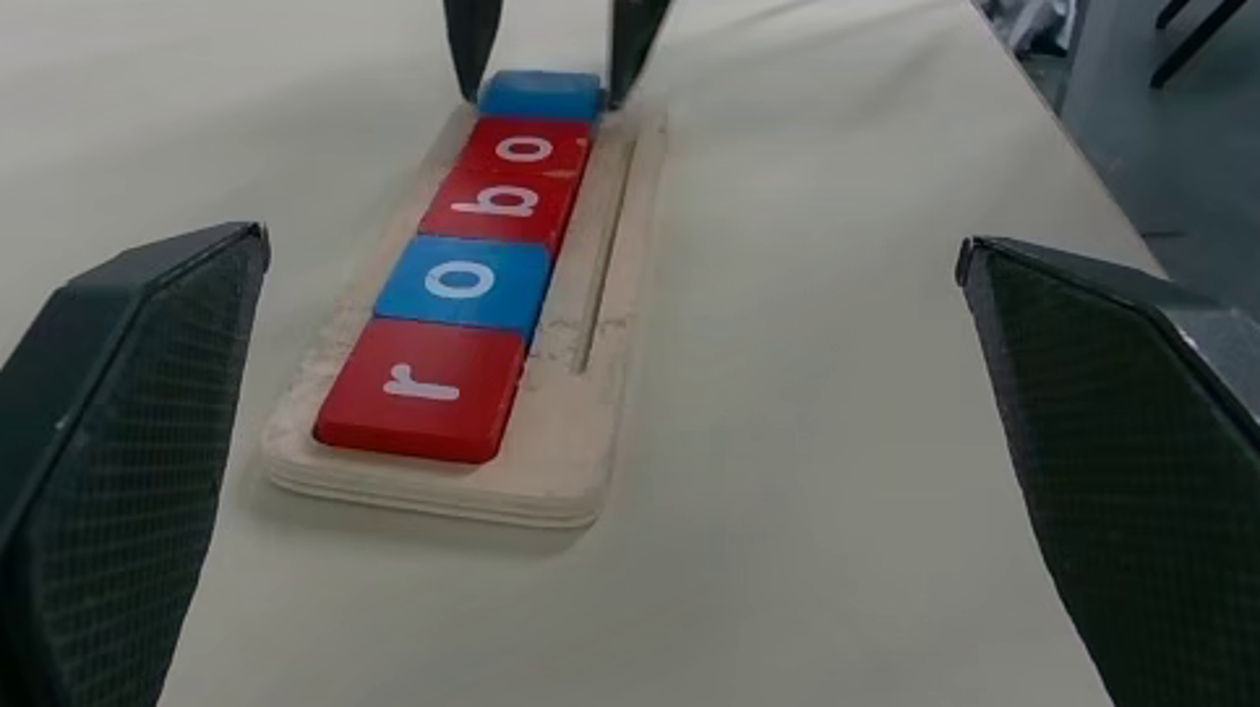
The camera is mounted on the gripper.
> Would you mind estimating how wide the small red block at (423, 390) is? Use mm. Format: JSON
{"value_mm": 31}
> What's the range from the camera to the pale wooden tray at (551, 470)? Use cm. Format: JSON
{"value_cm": 16.3}
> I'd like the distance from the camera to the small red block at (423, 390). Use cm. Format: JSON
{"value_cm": 17.3}
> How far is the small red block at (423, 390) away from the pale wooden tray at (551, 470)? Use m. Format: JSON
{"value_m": 0.026}
